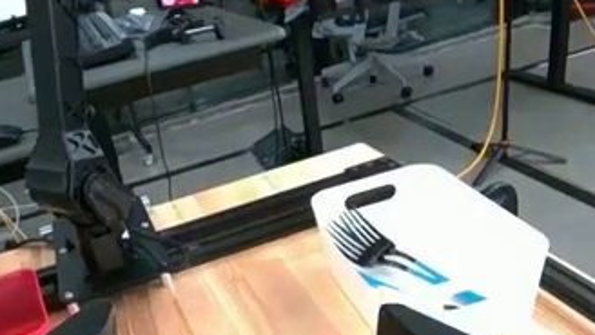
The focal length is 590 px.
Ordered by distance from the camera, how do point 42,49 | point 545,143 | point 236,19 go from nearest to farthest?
point 42,49 → point 236,19 → point 545,143

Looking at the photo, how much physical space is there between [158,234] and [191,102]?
3053 mm

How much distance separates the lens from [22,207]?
8.995 ft

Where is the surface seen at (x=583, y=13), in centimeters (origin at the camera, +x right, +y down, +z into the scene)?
(186.3, -100.5, 432.4)

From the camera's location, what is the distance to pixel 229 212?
75.2 cm

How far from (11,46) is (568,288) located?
3.255 metres

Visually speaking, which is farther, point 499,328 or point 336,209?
point 336,209

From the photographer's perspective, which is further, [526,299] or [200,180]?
[200,180]

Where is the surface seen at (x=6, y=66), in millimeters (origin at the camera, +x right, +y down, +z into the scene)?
(-1682, -596, 3247)

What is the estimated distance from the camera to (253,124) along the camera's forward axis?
352.1 cm

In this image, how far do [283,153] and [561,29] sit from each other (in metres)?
1.599

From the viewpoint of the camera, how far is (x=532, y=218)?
2294 millimetres

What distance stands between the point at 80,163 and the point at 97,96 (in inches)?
16.77

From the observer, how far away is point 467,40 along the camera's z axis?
14.040 ft

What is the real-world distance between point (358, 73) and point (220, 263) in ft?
10.394

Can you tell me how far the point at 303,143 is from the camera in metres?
2.981

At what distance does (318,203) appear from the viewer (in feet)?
2.001

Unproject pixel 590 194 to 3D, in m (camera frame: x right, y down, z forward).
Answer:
(1.087, 0.112, 2.392)

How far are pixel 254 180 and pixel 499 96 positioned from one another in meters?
2.160

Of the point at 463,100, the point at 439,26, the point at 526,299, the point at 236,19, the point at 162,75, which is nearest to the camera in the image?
the point at 526,299

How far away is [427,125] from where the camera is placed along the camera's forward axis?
10.644 ft

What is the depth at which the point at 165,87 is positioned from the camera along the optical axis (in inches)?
40.12

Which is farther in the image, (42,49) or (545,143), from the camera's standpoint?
(545,143)
